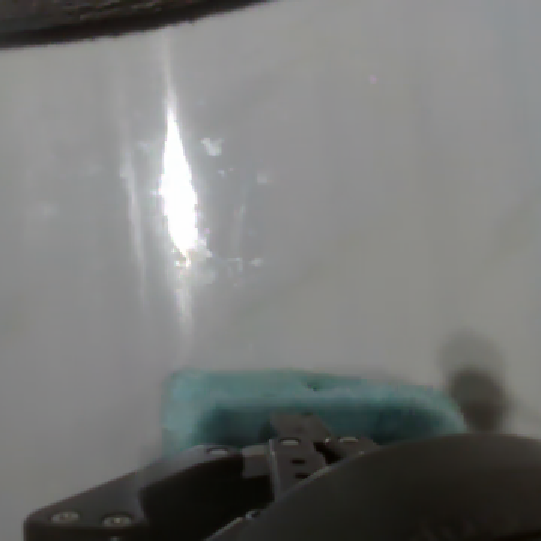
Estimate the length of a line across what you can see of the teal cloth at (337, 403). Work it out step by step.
Real size: about 13.2 cm
Endpoints: (162, 413), (446, 397)
Size in pixels = sqrt((446 - 162)^2 + (413 - 397)^2) = 284 px
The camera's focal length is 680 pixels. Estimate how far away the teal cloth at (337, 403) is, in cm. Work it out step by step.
Distance = focal length * real size / size in pixels = 680 * 13.2 / 284 = 31.6 cm
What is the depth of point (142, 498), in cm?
11.3
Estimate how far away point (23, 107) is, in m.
0.337
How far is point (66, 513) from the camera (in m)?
0.107
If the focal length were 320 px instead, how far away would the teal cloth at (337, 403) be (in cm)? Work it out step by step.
Distance = focal length * real size / size in pixels = 320 * 13.2 / 284 = 14.9 cm
